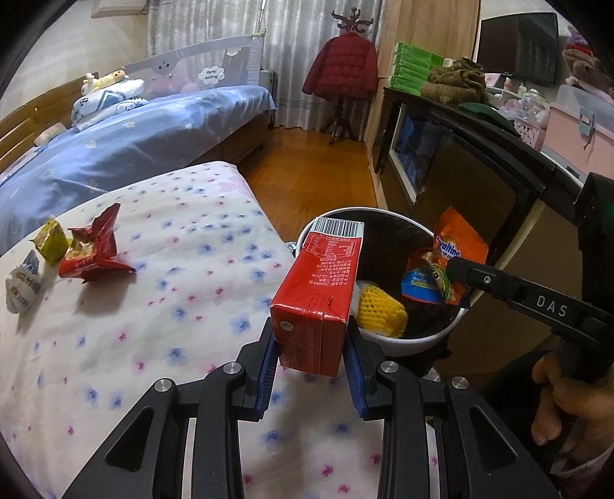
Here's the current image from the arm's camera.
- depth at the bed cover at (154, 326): 138 millimetres
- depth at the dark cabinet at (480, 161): 316 millimetres
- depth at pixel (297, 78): 1757 millimetres
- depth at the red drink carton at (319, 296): 92 millimetres
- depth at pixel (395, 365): 75 millimetres
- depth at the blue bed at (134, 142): 443 millimetres
